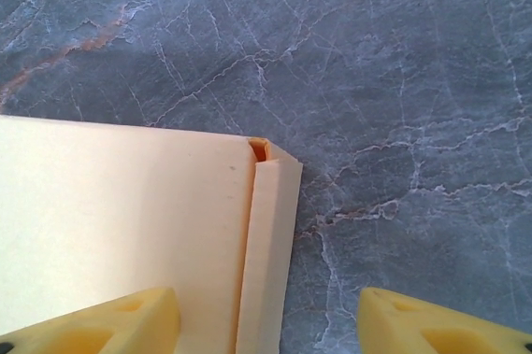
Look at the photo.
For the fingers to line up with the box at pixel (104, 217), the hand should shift 5 cm left.
